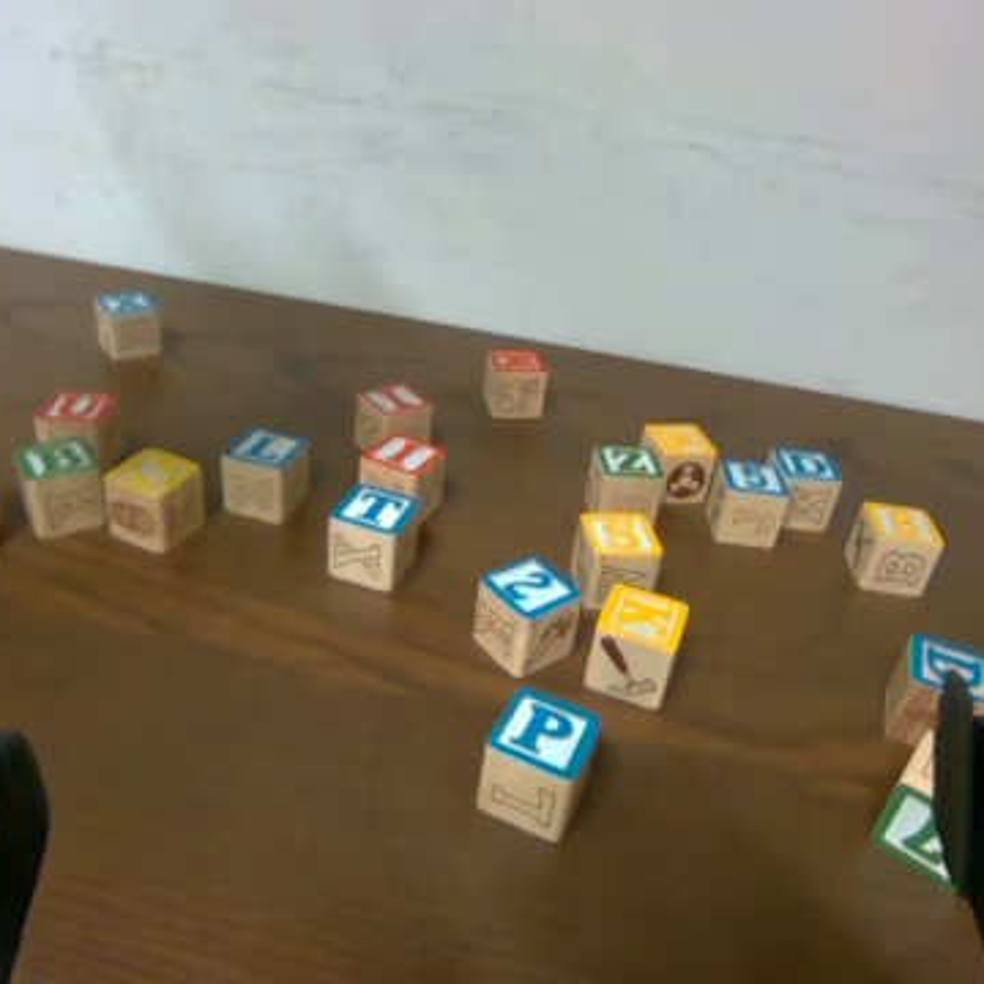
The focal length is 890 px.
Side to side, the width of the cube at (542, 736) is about 3.1 centimeters.
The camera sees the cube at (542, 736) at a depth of 27.5 centimeters.
